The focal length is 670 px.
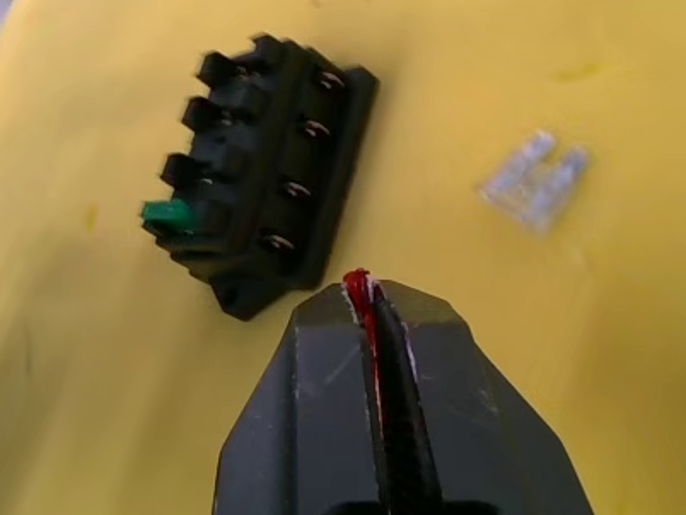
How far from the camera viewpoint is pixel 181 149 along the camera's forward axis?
0.837 ft

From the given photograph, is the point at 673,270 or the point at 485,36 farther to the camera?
the point at 485,36

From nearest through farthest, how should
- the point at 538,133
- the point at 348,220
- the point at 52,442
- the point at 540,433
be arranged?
1. the point at 540,433
2. the point at 538,133
3. the point at 348,220
4. the point at 52,442

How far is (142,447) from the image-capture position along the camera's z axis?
195 mm

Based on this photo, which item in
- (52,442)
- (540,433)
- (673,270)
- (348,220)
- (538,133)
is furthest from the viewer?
(52,442)

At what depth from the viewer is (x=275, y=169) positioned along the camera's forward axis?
173 mm

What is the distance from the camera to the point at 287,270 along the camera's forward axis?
0.574 ft

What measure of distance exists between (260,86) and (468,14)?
0.059m

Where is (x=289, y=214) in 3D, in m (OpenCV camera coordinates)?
(-0.015, -0.011, 0.174)

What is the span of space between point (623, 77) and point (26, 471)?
9.00 inches

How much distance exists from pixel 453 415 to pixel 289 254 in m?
0.111

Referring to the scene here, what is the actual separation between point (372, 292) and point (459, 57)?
3.75 inches

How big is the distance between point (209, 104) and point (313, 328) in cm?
13.3

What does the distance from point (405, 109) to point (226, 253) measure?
0.061m

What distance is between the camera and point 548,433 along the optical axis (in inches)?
2.74

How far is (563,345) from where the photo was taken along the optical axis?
125 mm

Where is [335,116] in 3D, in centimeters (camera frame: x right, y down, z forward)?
(-0.3, -3.9, 18.7)

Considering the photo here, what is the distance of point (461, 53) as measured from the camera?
0.570 feet

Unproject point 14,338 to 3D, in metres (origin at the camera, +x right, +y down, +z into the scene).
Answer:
(-0.148, 0.036, 0.289)

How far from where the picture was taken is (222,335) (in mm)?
192

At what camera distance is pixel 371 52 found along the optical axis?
200mm

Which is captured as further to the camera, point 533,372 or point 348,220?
point 348,220
